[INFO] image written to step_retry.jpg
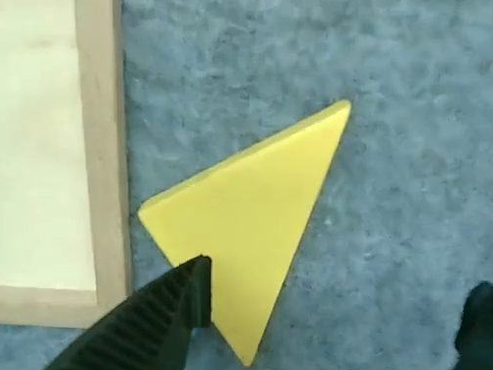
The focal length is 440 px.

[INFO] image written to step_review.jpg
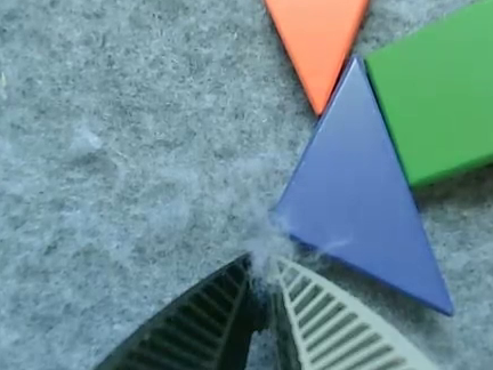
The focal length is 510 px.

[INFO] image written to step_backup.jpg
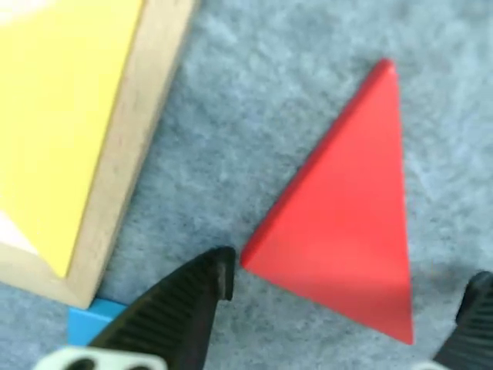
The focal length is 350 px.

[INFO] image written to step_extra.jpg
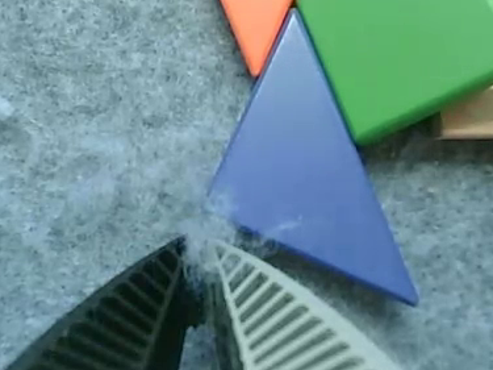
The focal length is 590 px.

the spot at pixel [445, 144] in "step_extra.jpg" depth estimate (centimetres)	13.1
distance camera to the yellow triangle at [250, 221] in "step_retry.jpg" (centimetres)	12.8
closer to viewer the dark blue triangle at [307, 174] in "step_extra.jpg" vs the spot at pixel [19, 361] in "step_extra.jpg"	spot at pixel [19, 361] in "step_extra.jpg"
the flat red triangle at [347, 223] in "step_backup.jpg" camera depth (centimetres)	9.7
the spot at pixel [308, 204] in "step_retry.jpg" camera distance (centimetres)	12.8
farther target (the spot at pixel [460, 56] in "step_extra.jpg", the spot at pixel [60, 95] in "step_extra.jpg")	spot at pixel [60, 95] in "step_extra.jpg"
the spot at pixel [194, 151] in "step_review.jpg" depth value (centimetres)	13.7
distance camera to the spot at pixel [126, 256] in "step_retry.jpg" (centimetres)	13.8
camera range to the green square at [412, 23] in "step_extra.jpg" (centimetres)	11.5
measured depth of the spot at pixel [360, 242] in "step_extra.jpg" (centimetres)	12.0
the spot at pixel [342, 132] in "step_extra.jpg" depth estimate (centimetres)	12.1
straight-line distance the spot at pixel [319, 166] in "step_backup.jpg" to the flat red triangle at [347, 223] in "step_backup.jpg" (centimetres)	2.0
